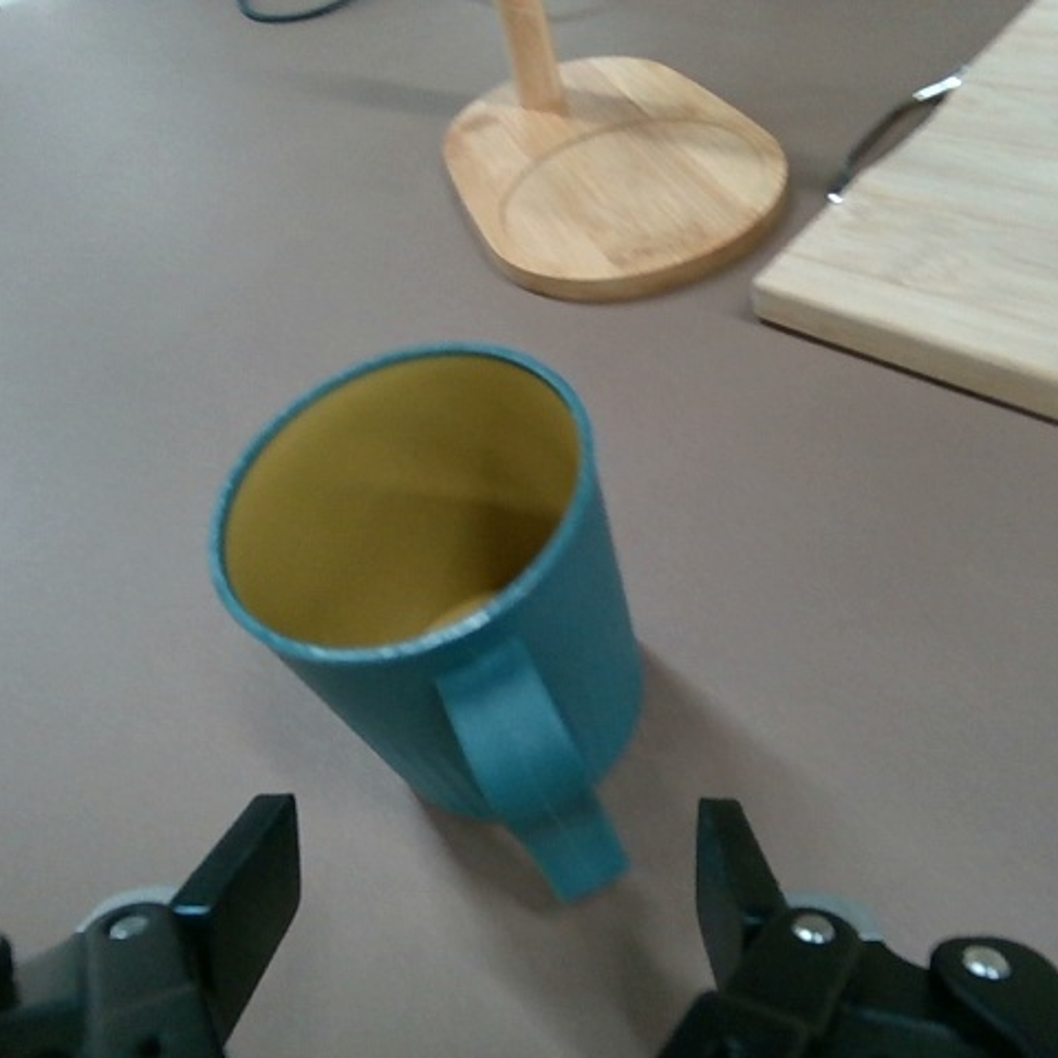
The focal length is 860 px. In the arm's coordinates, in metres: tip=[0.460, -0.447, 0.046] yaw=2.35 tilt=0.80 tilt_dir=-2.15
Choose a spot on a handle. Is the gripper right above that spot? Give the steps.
Handle: at (530, 763)
Spot straight below the gripper: (558, 937)
Offset right in the image ≈ 0.013 m (measured parallel to the ground, though from here the point appears left of the landing spot)
Offset up in the image ≈ 0.009 m
Image right, in the arm's axes = (cos(yaw), sin(yaw)) = (cos(2.35), sin(2.35)) = (-0.703, 0.711)
Image up, in the arm's axes = (-sin(yaw), cos(yaw)) = (-0.711, -0.703)
Move = offset right * image right + offset up * image up = 0.013 * (-0.703, 0.711) + 0.009 * (-0.711, -0.703) = (-0.016, 0.003) m
New position = tip + move = (0.460, -0.447) + (-0.016, 0.003) = (0.444, -0.444) m
Distance to move = sqrt((-0.016)^2 + 0.003^2) = 0.016 m
Lined up (within 0.02 m)? 0.016 < 0.02, so yes
